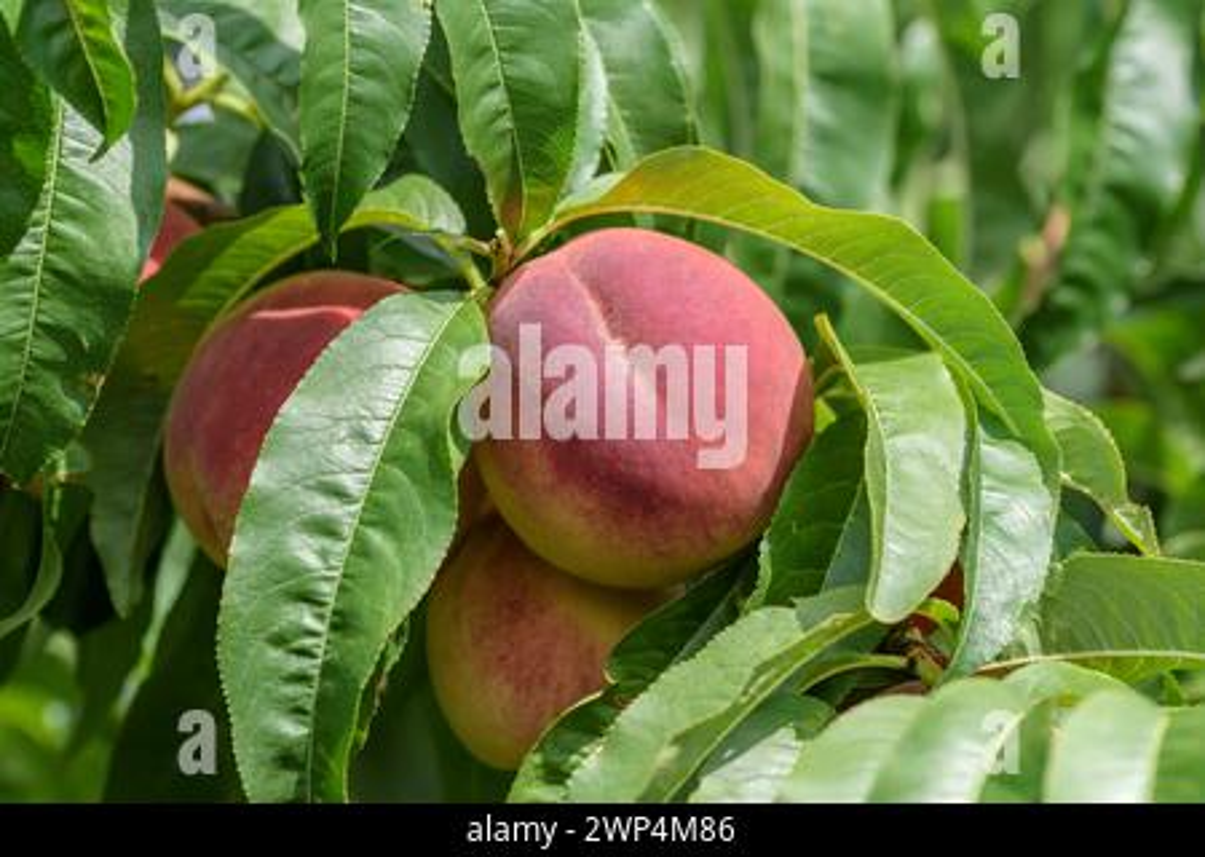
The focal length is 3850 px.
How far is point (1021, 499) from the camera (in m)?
0.733
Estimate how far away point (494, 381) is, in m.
0.751
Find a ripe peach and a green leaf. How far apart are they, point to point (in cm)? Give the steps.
Ripe peach: at (630, 472), depth ≈ 75.0 cm
Green leaf: at (852, 255), depth ≈ 76.7 cm
Offset across the image ≈ 6.2 cm
Depth offset = 76.7 - 75.0 = 1.7 cm
Total distance = √(offset across the image² + depth offset²) = √(6.2² + 1.7²) = 6.4 cm
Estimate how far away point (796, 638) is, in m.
0.707
